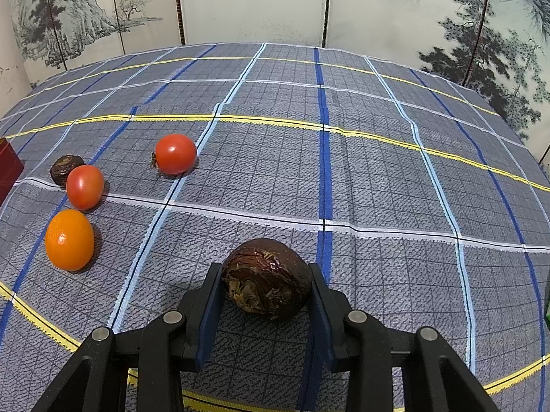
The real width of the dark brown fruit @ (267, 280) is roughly 3.7 centimetres.
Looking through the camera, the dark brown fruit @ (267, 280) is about 9.1 centimetres away.
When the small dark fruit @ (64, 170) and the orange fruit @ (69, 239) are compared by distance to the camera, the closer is the orange fruit.
